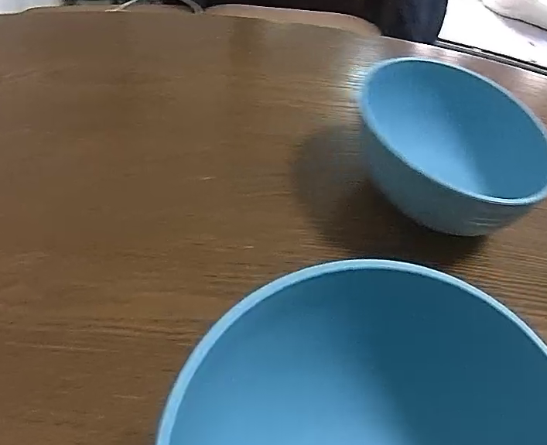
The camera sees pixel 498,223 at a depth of 362 mm.
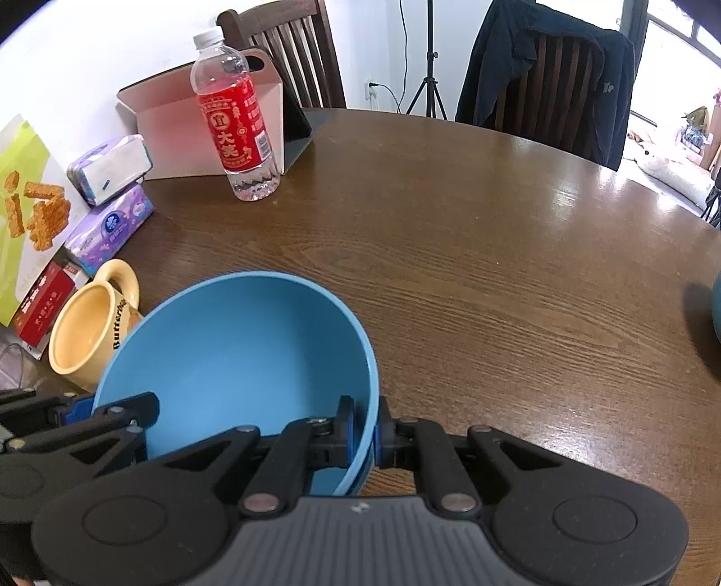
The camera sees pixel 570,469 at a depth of 61 mm.
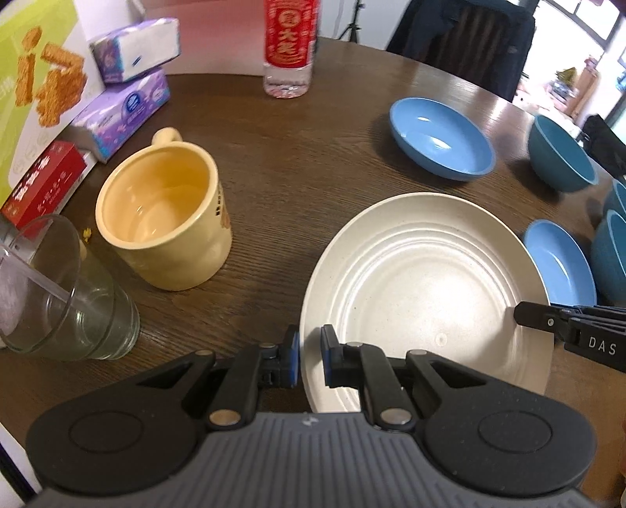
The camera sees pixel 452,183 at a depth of 316 mm.
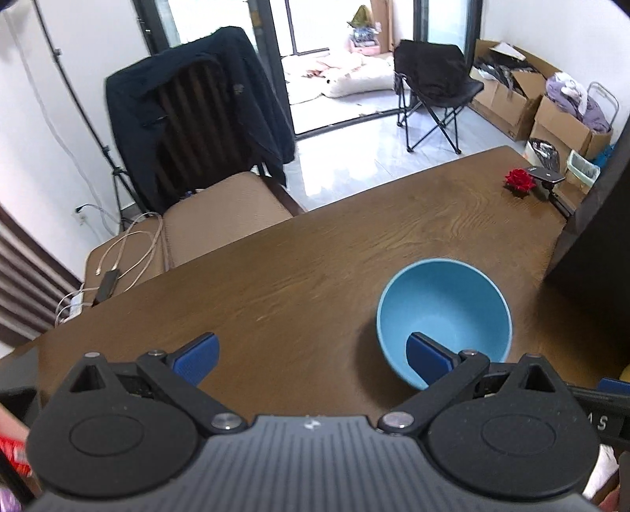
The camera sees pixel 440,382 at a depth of 75 mm.
